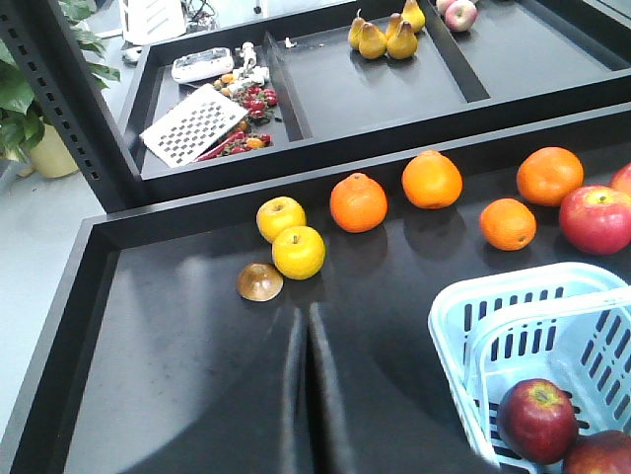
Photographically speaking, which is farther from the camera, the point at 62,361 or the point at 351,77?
the point at 351,77

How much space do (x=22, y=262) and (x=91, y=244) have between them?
1340 mm

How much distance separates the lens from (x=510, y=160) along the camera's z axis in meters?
0.858

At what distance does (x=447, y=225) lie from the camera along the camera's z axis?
2.576 ft

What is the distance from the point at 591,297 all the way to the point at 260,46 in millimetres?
1251

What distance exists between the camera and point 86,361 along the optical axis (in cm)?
70.2

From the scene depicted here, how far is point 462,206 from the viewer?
0.811 metres

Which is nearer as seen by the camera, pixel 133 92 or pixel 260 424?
pixel 260 424

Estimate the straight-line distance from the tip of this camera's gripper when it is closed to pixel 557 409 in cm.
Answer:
45.1

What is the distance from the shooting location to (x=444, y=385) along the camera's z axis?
59.0 centimetres

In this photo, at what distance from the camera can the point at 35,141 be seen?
203.4 cm

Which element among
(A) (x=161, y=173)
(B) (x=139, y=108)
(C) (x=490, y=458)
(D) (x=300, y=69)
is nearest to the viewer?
(C) (x=490, y=458)

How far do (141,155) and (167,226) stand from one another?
0.318m

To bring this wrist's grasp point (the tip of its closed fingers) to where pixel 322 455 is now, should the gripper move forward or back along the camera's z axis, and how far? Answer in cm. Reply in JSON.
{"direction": "back", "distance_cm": 3.4}

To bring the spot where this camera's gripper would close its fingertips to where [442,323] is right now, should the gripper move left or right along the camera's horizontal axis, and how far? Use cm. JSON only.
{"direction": "right", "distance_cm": 13.9}

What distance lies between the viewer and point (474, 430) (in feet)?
1.334

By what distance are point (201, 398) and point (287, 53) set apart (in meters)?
1.039

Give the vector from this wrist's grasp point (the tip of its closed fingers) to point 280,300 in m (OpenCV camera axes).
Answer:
(-0.036, 0.095, 0.609)

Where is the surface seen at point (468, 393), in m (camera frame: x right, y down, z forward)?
(0.143, 0.153, 0.427)

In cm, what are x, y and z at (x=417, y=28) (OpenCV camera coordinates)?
(30.6, -51.0, 132.4)

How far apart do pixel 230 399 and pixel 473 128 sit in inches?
36.99

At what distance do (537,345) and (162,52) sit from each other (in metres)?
1.270

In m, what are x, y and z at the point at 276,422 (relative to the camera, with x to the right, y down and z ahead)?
(-0.004, 0.030, 0.071)

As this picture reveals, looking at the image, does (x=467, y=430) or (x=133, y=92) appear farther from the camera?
(x=133, y=92)

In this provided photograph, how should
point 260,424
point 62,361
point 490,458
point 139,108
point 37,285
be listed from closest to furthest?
point 260,424
point 490,458
point 62,361
point 139,108
point 37,285

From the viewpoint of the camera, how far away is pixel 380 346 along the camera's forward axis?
0.644 meters

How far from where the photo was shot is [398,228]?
0.800m
